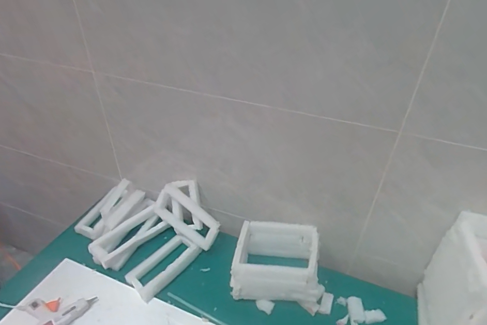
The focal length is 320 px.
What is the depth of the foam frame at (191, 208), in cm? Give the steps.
Edges: (160, 195), (215, 238)
Actual size ~ 20.8 cm
Apparent size = sqrt((215 - 160)**2 + (238 - 195)**2) = 70 px
Distance from the camera = focal length * actual size / apparent size = 320 * 20.8 / 70 = 95.1 cm
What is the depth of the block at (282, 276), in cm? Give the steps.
Edges: (230, 286), (322, 286)
Actual size ~ 25.3 cm
Apparent size = 322 - 230 = 92 px
Distance from the camera = focal length * actual size / apparent size = 320 * 25.3 / 92 = 88.0 cm
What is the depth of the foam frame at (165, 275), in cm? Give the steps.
Edges: (136, 290), (190, 241)
Actual size ~ 20.5 cm
Apparent size = sqrt((190 - 136)**2 + (290 - 241)**2) = 73 px
Distance from the camera = focal length * actual size / apparent size = 320 * 20.5 / 73 = 89.9 cm
